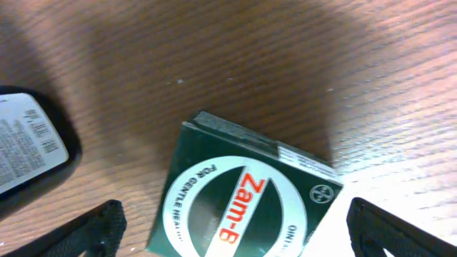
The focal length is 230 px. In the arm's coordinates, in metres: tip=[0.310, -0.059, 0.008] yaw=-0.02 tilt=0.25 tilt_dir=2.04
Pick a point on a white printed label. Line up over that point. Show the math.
White printed label: pixel (33, 152)
Going straight down, the gripper lands at: (228, 210)
Offset right in the image: about -0.079 m
Offset up in the image: about 0.023 m
Image right, in the arm's axes = (cos(yaw), sin(yaw)) = (cos(-0.02), sin(-0.02)) = (1.000, -0.020)
Image up, in the arm's axes = (-sin(yaw), cos(yaw)) = (0.020, 1.000)
Move = offset right * image right + offset up * image up = -0.079 * (1.000, -0.020) + 0.023 * (0.020, 1.000) = (-0.079, 0.025) m
Goal = tip + move = (0.310, -0.059) + (-0.079, 0.025) = (0.231, -0.034) m
Distance to move = sqrt((-0.079)^2 + 0.025^2) = 0.083 m
Lined up before the move (within 0.02 m)? 0.083 >= 0.02, so no
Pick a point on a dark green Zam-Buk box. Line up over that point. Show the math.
Dark green Zam-Buk box: pixel (251, 190)
Going straight down, the gripper lands at: (228, 210)
Offset right in the image: about 0.010 m
Offset up in the image: about 0.013 m
Image right, in the arm's axes = (cos(yaw), sin(yaw)) = (cos(-0.02), sin(-0.02)) = (1.000, -0.020)
Image up, in the arm's axes = (-sin(yaw), cos(yaw)) = (0.020, 1.000)
Move = offset right * image right + offset up * image up = 0.010 * (1.000, -0.020) + 0.013 * (0.020, 1.000) = (0.010, 0.013) m
Goal = tip + move = (0.310, -0.059) + (0.010, 0.013) = (0.320, -0.046) m
Distance to move = sqrt(0.010^2 + 0.013^2) = 0.016 m
Lined up before the move (within 0.02 m)? 0.016 < 0.02, so yes
